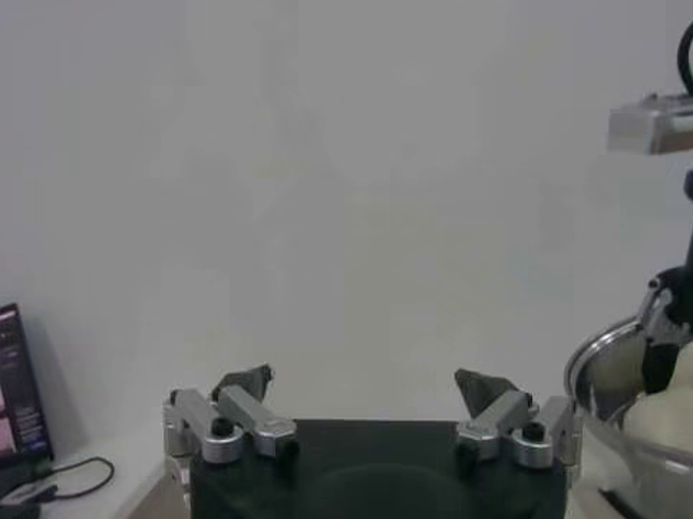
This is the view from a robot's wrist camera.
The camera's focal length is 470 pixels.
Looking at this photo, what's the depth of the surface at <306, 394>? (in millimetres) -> 724 mm
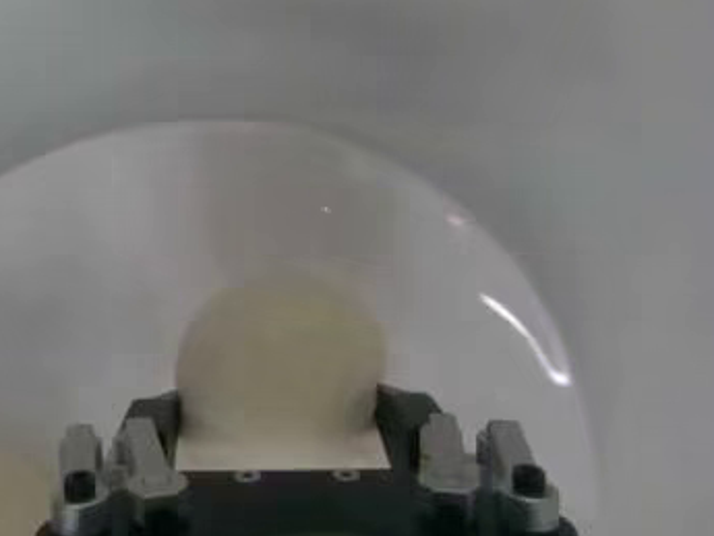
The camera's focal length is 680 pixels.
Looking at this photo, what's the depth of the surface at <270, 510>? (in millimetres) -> 151 mm
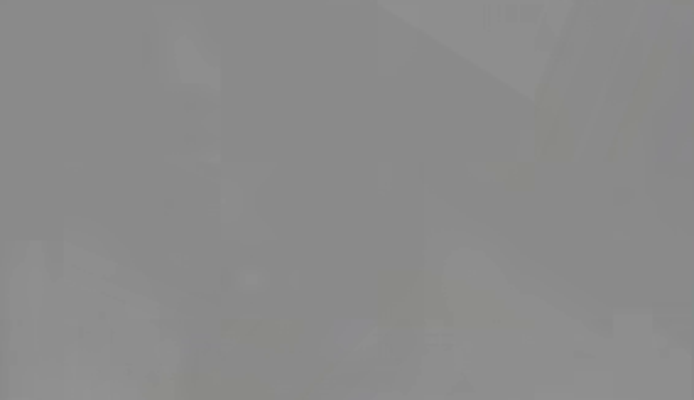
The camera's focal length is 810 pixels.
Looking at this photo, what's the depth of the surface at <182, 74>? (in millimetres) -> 714 mm
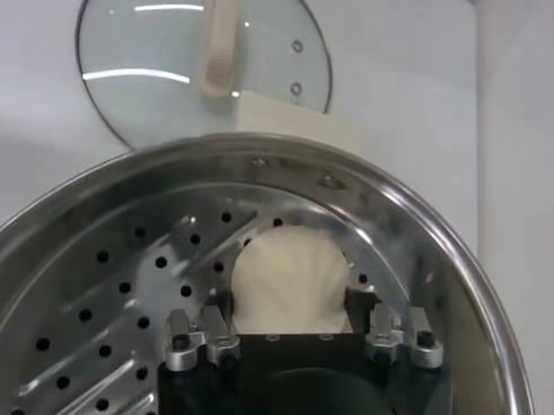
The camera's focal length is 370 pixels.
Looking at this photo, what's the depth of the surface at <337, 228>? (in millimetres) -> 258 mm
